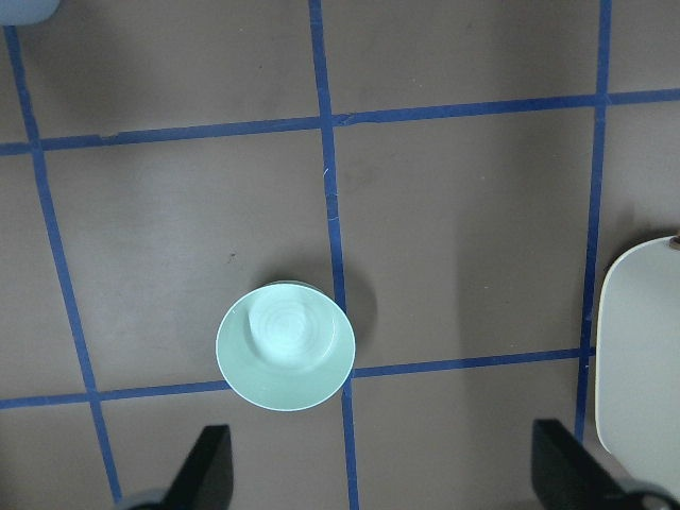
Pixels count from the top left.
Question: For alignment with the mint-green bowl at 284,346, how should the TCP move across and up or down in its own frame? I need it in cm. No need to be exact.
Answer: To line the gripper up with the mint-green bowl at 284,346 in its own frame, it should move 7 centimetres left and 6 centimetres down.

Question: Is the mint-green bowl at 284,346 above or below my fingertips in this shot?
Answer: The mint-green bowl at 284,346 appears above the fingertips in the shot.

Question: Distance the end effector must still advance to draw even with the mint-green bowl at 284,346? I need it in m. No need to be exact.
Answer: Along the gripper's pointing direction, the mint-green bowl at 284,346 lies ahead of the fingertips by 0.30 metres.

